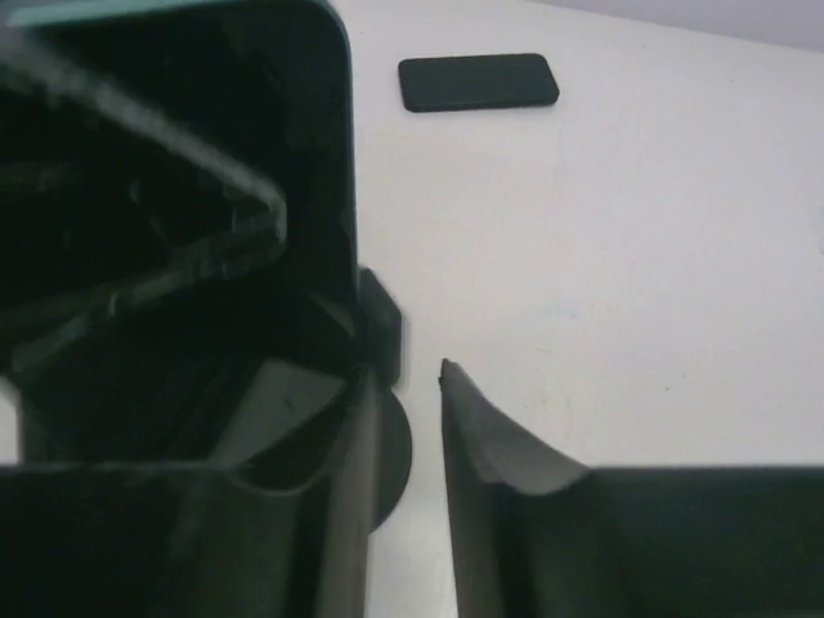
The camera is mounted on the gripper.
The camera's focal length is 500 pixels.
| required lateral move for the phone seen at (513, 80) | Right. |
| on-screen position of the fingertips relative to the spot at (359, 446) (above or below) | Above. |
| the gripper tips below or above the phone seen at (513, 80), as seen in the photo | Below. |
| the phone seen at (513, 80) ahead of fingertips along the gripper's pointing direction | 39.3 cm. |
